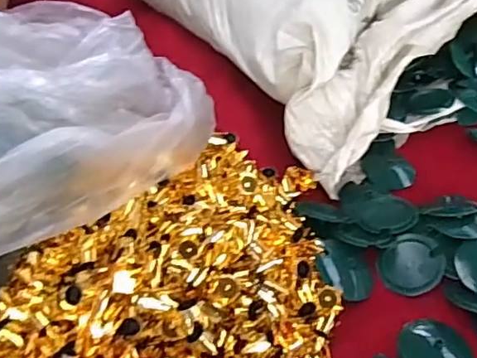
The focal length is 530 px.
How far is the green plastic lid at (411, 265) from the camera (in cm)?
61.3
